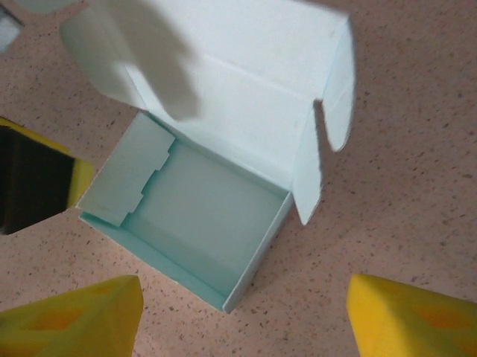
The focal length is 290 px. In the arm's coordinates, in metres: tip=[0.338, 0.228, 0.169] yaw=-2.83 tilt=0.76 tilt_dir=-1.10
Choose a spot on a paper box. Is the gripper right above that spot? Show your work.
Paper box: pixel (197, 187)
Spot straight below the gripper: (271, 276)
Offset right in the picture ≈ -0.065 m
Offset up in the picture ≈ 0.080 m
Picture right, in the arm's axes = (cos(yaw), sin(yaw)) = (cos(-2.83), sin(-2.83)) = (-0.952, -0.307)
Picture up, in the arm's axes = (-sin(yaw), cos(yaw)) = (0.307, -0.952)
Move = offset right * picture right + offset up * picture up = -0.065 * (-0.952, -0.307) + 0.080 * (0.307, -0.952) = (0.086, -0.056) m
New position = tip + move = (0.338, 0.228) + (0.086, -0.056) = (0.424, 0.172) m
Distance to move = sqrt(0.086^2 + (-0.056)^2) = 0.103 m
Lined up (within 0.02 m)? 0.103 >= 0.02, so no
